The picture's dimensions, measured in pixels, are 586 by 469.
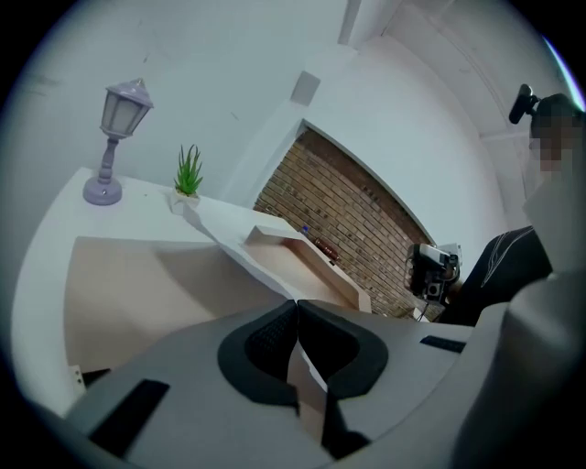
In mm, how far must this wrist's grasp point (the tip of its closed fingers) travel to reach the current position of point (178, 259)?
180

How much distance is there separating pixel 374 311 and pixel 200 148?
209.2 centimetres

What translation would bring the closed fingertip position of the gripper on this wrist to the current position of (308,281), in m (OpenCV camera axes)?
(0.026, 0.064, 0.217)

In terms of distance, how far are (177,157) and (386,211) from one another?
144.2cm

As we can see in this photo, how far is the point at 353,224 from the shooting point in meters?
1.135

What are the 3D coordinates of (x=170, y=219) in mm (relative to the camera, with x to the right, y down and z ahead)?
(-225, -27, 203)

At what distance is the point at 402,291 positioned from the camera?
1.318 metres

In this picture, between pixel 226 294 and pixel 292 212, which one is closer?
pixel 226 294

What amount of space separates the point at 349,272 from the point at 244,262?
1233 mm

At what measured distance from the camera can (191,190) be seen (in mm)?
221

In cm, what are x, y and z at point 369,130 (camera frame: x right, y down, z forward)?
(54.5, -75.4, 79.4)

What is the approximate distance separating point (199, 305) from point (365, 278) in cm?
145.8

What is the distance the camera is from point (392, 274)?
125.7 cm

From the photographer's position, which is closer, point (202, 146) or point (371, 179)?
point (202, 146)

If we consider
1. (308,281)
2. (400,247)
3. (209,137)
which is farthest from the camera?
(400,247)

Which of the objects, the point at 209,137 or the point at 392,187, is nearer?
the point at 209,137

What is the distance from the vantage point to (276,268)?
0.994ft

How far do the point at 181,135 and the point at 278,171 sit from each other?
76.6 cm

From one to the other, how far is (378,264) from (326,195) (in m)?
0.851

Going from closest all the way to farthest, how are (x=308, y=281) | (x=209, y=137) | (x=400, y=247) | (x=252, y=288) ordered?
(x=252, y=288), (x=308, y=281), (x=209, y=137), (x=400, y=247)

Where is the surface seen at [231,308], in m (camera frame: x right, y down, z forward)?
(-0.082, 0.097, 0.158)

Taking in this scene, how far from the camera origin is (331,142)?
956 millimetres

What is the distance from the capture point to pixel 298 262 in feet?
1.242

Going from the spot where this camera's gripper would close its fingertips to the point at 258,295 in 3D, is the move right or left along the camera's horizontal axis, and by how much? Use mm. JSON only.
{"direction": "left", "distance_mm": 64}

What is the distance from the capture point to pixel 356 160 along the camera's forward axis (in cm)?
91.6

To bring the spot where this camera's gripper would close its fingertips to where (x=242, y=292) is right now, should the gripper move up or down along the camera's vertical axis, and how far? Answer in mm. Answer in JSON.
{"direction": "down", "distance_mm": 34}

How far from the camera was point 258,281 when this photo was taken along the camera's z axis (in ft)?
0.748
